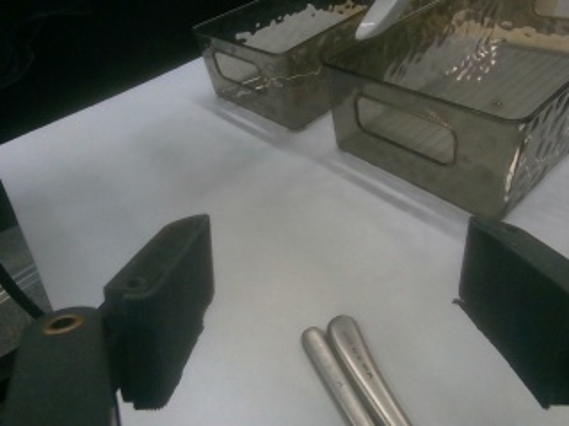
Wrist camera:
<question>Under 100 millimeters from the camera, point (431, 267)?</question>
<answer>Nope.</answer>
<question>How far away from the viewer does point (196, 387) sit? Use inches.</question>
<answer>8.1 inches.</answer>
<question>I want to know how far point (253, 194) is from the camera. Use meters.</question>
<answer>0.313 meters.</answer>
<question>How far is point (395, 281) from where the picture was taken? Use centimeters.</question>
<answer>22.8 centimeters.</answer>
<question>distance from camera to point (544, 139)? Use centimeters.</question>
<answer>22.2 centimeters.</answer>
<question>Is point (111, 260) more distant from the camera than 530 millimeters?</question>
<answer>Nope.</answer>
